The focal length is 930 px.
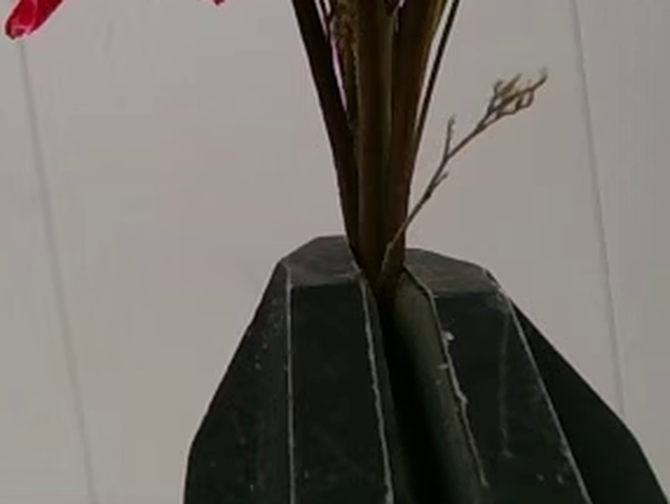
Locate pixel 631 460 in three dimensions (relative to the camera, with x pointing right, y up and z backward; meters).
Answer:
(0.021, -0.015, -0.068)

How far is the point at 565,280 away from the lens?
0.619m

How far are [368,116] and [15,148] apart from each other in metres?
0.633

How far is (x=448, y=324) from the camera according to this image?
0.076 meters

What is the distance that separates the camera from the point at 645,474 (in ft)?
0.221

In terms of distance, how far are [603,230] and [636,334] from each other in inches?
2.80

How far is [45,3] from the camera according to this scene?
93 millimetres

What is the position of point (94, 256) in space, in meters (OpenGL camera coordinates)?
(-0.179, -0.003, -0.686)

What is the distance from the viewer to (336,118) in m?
0.093

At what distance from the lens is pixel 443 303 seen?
0.259 feet

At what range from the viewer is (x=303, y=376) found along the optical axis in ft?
0.230

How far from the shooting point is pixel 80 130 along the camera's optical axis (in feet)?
2.159

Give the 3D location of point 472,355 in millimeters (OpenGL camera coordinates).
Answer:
(11, -8, -72)

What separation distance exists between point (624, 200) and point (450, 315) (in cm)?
55.7

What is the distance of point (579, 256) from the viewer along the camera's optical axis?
0.615 meters

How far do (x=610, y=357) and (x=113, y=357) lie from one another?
0.360m
